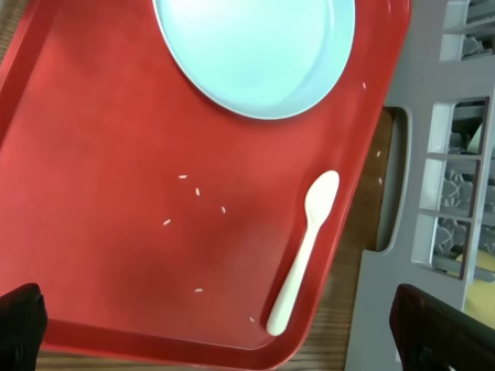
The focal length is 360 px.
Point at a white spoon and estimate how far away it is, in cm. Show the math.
Location: (322, 193)
Opposite edges: (269, 332), (330, 171)
Span in the image = √((330 - 269)² + (332 - 171)²) = 172 px
Actual span ≈ 15.7 cm
Distance = focal length × actual span / span in the image = 360 × 15.7 / 172 = 32.9 cm
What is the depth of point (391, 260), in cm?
34.8
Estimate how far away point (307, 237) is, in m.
0.327
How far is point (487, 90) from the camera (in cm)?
29.2
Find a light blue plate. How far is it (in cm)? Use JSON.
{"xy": [258, 31], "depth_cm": 29.6}
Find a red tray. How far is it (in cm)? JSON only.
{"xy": [99, 126], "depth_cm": 24.8}
